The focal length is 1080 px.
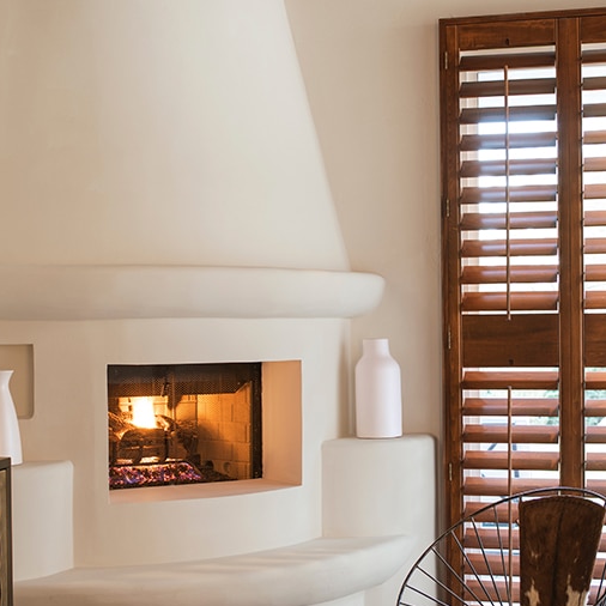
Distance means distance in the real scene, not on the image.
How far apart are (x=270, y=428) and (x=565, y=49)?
1.82 metres

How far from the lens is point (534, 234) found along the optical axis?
13.5ft

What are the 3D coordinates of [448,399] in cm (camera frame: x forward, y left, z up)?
(415, -56, -37)

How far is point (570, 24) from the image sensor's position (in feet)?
13.3

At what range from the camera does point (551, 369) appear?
4.08 m

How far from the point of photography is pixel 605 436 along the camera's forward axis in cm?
398

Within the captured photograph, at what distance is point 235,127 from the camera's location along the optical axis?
3.95 m

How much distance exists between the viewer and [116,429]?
3.98 m

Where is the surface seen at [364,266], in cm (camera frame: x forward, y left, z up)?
(432, -25, 15)

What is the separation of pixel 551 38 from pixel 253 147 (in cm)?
120

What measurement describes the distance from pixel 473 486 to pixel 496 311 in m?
0.67

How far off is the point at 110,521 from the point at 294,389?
829mm

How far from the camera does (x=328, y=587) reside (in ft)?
12.5

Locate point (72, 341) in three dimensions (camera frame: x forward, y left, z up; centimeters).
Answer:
(366, 78, -13)

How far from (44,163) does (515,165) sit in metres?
1.73

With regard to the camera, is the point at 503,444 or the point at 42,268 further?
the point at 503,444

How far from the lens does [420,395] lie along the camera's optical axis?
14.0 ft

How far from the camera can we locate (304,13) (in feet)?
14.2

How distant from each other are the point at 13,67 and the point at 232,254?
1.01 m

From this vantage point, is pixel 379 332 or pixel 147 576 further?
pixel 379 332
